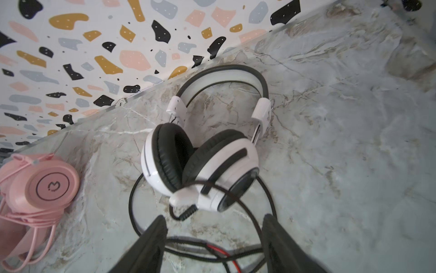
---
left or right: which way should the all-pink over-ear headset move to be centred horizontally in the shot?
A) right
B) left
A
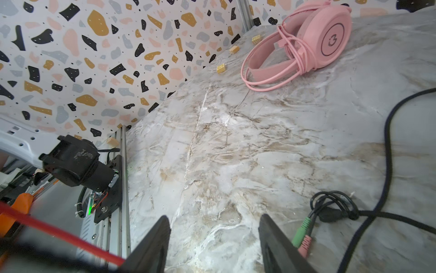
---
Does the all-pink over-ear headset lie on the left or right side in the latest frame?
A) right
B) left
A
